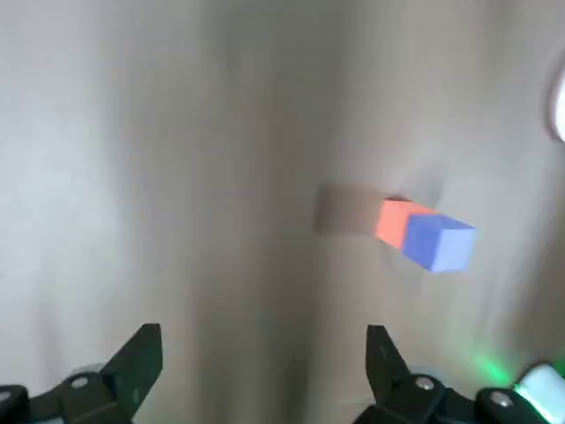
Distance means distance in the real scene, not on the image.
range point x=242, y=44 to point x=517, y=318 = 32.7 inches
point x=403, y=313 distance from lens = 25.0 inches
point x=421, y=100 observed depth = 19.7 inches
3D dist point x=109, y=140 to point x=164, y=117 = 2.4 inches
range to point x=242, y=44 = 15.3 inches
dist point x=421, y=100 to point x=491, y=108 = 5.8 inches
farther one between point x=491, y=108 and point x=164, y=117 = point x=491, y=108
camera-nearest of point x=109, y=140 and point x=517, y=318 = point x=109, y=140
